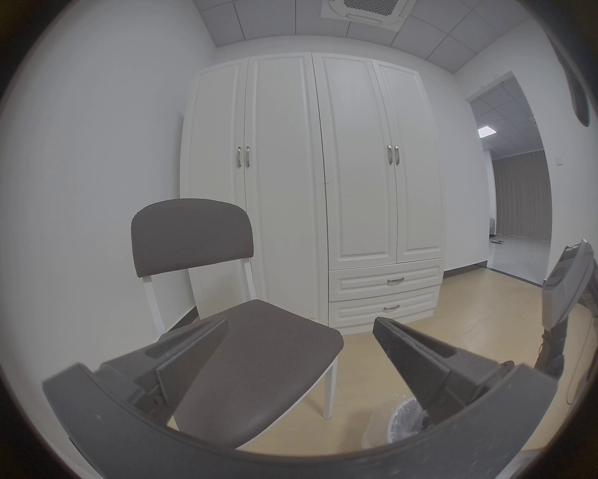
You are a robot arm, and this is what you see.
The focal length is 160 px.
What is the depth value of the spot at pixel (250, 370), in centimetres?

25.2 centimetres

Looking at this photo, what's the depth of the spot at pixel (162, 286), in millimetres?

796 millimetres

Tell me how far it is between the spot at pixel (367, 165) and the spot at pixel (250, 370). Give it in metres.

0.926 metres

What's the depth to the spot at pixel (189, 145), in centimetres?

72.0 centimetres

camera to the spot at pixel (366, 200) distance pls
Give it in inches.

30.6 inches

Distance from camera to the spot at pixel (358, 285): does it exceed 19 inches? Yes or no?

yes

